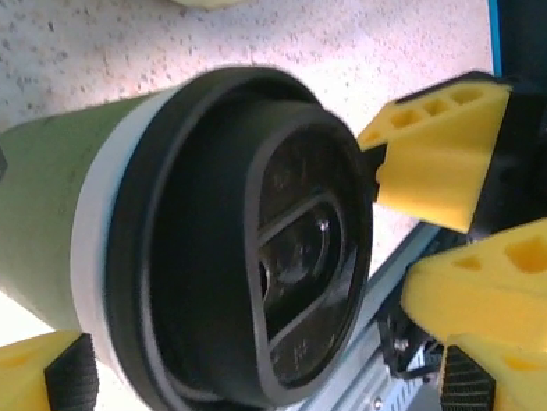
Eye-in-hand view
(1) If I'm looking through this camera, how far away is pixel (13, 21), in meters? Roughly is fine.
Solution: 0.19 m from the camera.
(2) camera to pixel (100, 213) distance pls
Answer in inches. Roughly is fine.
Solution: Its depth is about 4 in.
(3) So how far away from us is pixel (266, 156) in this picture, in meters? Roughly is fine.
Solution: It's 0.11 m away.
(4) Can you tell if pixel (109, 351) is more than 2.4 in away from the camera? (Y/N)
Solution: Y
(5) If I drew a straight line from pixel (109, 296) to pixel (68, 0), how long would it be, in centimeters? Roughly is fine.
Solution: 15 cm or so.
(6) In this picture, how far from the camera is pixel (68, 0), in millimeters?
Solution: 209 mm.
